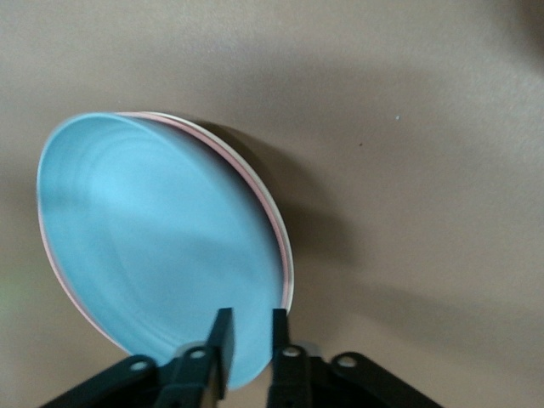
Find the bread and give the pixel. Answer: bread not found
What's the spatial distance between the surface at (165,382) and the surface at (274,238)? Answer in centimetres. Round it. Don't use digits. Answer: ten centimetres
